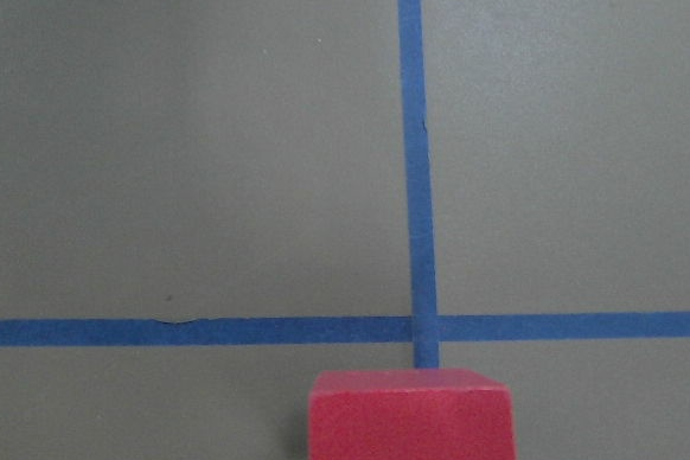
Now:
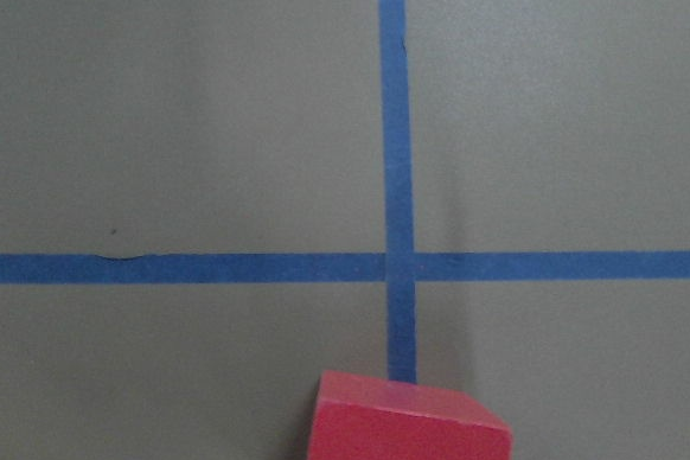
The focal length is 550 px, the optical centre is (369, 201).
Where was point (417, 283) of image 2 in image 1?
[441, 343]
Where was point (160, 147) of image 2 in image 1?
[210, 221]
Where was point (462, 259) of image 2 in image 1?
[481, 320]
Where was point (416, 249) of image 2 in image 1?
[439, 312]
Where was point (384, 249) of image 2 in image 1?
[410, 312]
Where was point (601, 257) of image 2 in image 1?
[606, 318]
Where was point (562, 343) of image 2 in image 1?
[572, 397]
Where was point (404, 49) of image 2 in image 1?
[426, 129]
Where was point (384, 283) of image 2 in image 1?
[411, 344]
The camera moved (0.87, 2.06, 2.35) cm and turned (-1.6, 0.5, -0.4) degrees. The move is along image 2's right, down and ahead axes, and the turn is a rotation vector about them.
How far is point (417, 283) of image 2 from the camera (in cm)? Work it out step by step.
Match in image 1: (441, 343)
Lens distortion: small
Without the rotation = (441, 343) rotated by (1.6, -0.5, 0.4) degrees = (435, 327)
Disparity in y = 327 - 283 = 44 px
Pixels from centre = 327 - 201 = 126 px
Depth = (focal length * move down - pixels from centre * move ahead) / disparity = (550 * 2.06 - 126 * 2.35) / 44 = (1133 - 296.1) / 44 = 836.9 / 44 = 19.0 cm
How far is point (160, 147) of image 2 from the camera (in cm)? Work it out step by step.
Match in image 1: (210, 221)
Lens distortion: small
Without the rotation = (210, 221) rotated by (1.6, -0.5, 0.4) degrees = (205, 205)
Disparity in y = 205 - 147 = 58 px
Pixels from centre = 205 - 201 = 4 px
Depth = (focal length * move down - pixels from centre * move ahead) / disparity = (550 * 2.06 - 4 * 2.35) / 58 = (1133 - 9.4) / 58 = 1123.6 / 58 = 19.4 cm
